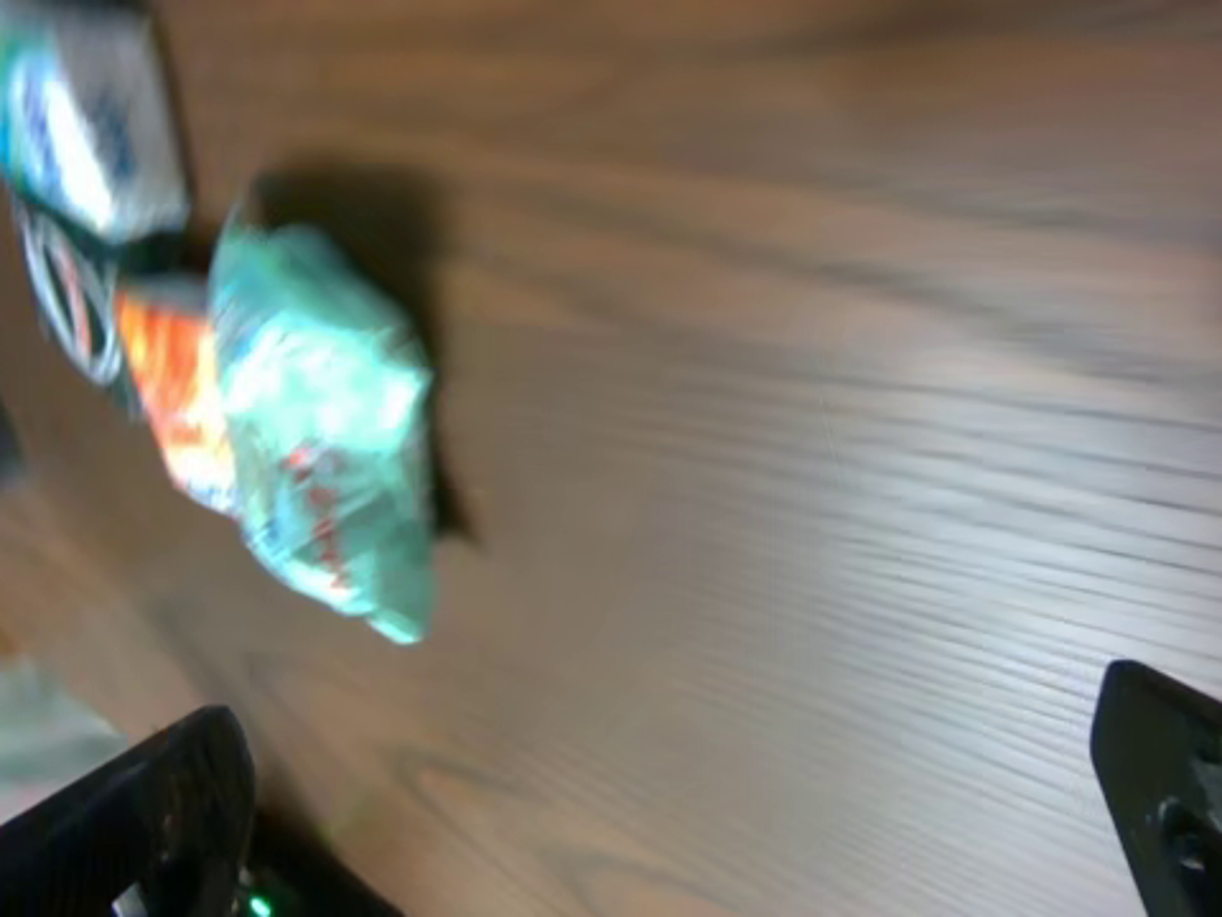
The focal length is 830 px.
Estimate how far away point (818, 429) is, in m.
0.16
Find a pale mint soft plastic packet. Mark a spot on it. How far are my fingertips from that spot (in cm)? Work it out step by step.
Where the fingertips would meet: pixel (647, 758), depth ≈ 9.5 cm
Pale mint soft plastic packet: pixel (319, 355), depth ≈ 19.4 cm
Ahead = object depth − fingertip depth = 19.4 − 9.5 = 9.9 cm
Right of the fingertips ≈ -7.8 cm
Down from the fingertips ≈ -5.8 cm
Total distance = √(ahead² + right² + down²) = √(9.9² + (-7.8)² + (-5.8)²) = 13.9 cm
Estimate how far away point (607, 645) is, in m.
0.23
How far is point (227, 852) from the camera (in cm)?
8.5
